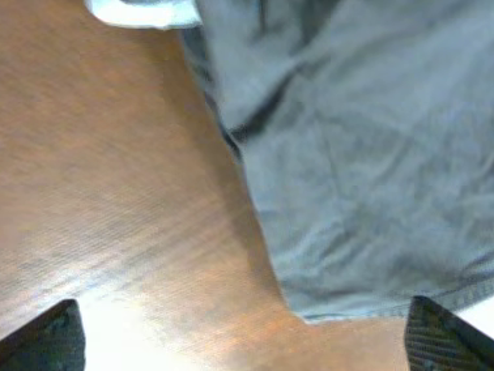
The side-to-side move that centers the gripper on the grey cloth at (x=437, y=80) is 10.3 centimeters to the right.
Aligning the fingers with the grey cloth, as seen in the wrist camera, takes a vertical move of 1.6 centimeters up.
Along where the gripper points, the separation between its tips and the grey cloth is 15.6 centimeters.
